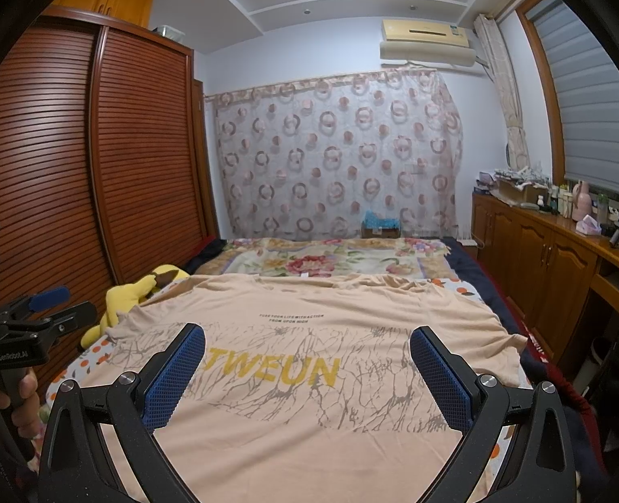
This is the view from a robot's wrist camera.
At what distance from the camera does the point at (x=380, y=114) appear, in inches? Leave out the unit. 71.5
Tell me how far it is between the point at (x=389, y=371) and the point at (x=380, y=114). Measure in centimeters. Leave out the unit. 209.6
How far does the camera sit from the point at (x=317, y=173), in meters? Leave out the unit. 2.099
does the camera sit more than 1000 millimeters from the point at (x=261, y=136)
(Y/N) Y
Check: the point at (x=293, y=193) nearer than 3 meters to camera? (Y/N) Y
